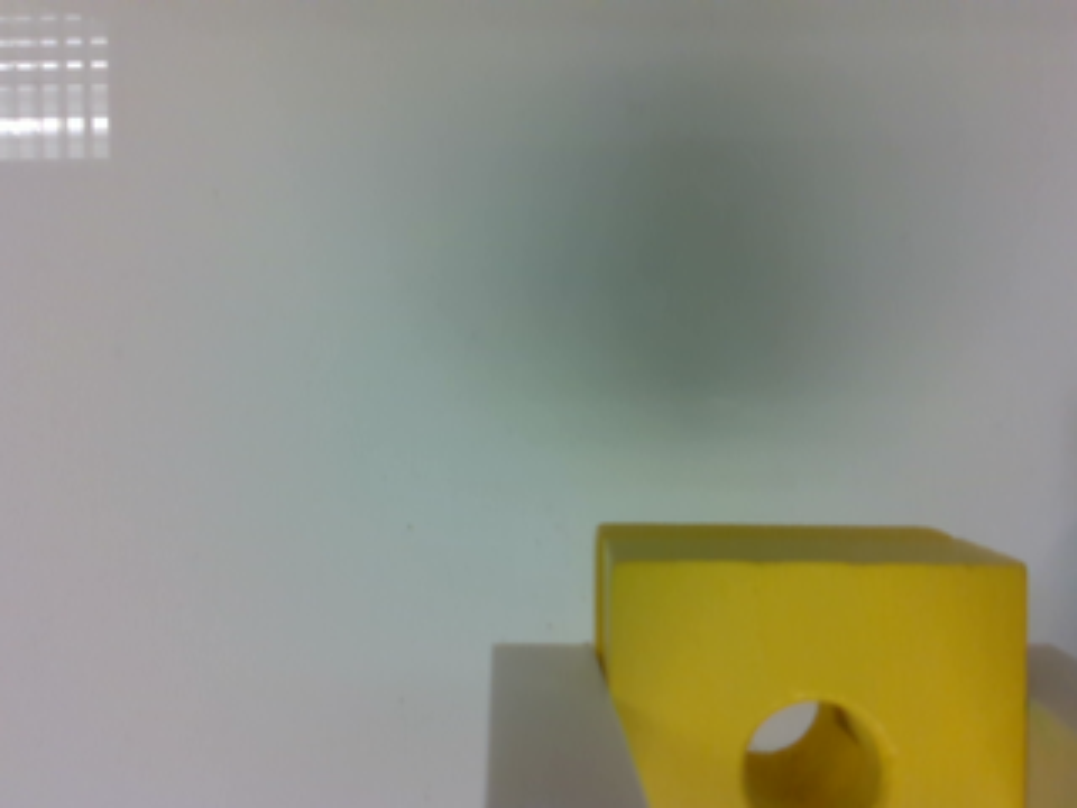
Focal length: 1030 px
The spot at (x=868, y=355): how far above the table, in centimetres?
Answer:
0.0 cm.
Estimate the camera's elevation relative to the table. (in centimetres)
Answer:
21.8 cm.
